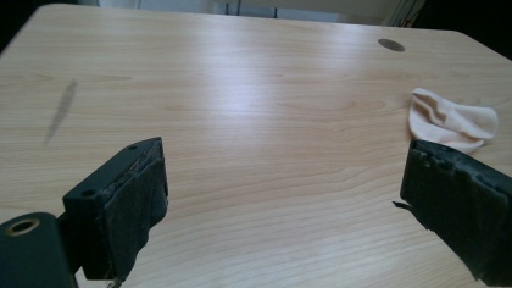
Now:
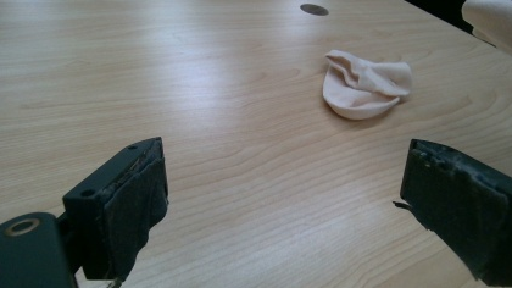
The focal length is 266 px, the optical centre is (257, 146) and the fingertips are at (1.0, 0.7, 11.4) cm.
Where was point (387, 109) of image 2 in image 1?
[472, 150]
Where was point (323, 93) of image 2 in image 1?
[410, 127]
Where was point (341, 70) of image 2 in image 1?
[427, 108]
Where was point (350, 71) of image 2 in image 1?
[436, 110]
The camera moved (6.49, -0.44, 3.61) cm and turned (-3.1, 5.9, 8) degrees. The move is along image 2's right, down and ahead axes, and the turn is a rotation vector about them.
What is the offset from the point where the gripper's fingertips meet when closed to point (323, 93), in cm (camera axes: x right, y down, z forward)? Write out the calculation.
Match in image 1: (410, 127)
Lens distortion: small
Without the rotation = (410, 127) rotated by (3.1, -5.9, -8) degrees = (372, 95)
Parallax in x = 372 - 323 = 49 px
Pixels from centre = 372 - 257 = 115 px
Depth = (focal length · move right - pixels from centre · move ahead) / parallax = (266 · 6.49 - 115 · 3.61) / 49 = (1726.34 - 415.15) / 49 = 1311.19 / 49 = 26.8 cm
Right of the camera = (x - centre x) · depth / focal length = (323 - 257) · 26.8 / 266 = 6.6 cm
Down from the camera = (y - centre y) · depth / focal length = (93 - 146) · 26.8 / 266 = -5.3 cm
From the fingertips = (right, down, depth) - fingertips = (6.6, -5.3, 26.8) - (1.0, 0.7, 11.4) = (5.6, -6.0, 15.4) cm
Between the fingers? no
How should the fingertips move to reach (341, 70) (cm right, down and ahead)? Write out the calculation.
Match in image 1: (427, 108)
Lens distortion: small
Without the rotation = (427, 108) rotated by (3.1, -5.9, -8) degrees = (385, 75)
Parallax in x = 385 - 341 = 44 px
Pixels from centre = 385 - 257 = 128 px
Depth = (focal length · move right - pixels from centre · move ahead) / parallax = (266 · 6.49 - 128 · 3.61) / 44 = (1726.34 - 462.08) / 44 = 1264.26 / 44 = 28.7 cm
Right of the camera ≈ 9.2 cm
Down from the camera ≈ -8.3 cm
From the fingertips = (right, down, depth) - fingertips = (9.2, -8.3, 28.7) - (1.0, 0.7, 11.4) = (8.2, -9.0, 17.3) cm
Between the fingers? no
